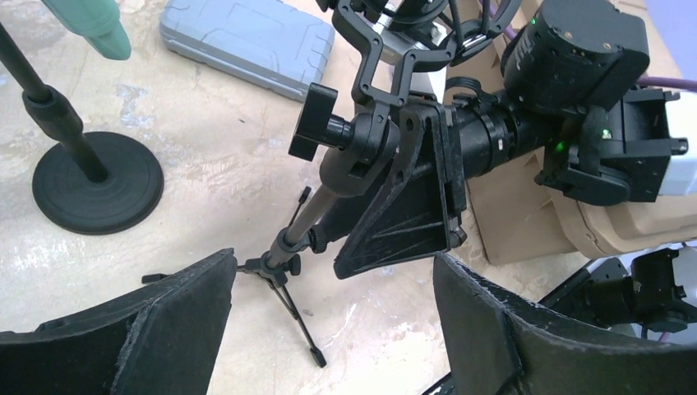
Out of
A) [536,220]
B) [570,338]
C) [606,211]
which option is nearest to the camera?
[570,338]

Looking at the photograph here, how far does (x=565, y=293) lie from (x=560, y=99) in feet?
1.285

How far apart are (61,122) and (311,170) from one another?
0.256m

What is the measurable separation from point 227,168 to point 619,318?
21.56 inches

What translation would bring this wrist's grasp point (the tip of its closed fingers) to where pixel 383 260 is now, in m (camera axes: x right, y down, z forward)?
(0.027, 0.015, 0.084)

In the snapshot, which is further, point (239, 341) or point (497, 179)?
point (497, 179)

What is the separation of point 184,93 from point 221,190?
13.3cm

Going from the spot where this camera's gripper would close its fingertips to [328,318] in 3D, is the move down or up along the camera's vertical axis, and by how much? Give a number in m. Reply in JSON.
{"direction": "down", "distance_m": 0.107}

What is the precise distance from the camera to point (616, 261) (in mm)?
573

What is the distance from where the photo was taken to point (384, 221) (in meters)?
0.227

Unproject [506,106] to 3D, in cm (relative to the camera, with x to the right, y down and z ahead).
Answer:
(11.0, -6.8, 25.3)

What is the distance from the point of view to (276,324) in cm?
37.2

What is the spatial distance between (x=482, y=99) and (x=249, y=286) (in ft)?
0.947

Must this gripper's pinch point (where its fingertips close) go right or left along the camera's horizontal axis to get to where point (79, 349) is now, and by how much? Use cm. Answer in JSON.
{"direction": "left", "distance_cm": 4.0}

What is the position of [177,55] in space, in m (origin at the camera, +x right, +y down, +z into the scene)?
(-0.222, -0.182, 0.439)

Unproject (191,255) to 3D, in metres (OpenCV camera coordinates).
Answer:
(-0.170, 0.057, 0.366)

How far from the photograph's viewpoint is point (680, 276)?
1.311 ft

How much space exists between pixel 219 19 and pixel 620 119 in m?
0.425

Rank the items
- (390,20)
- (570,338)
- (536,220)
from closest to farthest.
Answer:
(570,338), (390,20), (536,220)

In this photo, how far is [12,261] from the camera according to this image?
12.32 inches

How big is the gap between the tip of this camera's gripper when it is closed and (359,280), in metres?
0.282

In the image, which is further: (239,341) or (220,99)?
(220,99)

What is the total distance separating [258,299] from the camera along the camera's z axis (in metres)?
0.374

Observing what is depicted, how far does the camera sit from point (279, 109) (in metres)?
0.464

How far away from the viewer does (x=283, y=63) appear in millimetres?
433

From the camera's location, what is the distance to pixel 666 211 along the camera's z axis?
321 mm

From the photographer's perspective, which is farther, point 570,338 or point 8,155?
point 8,155
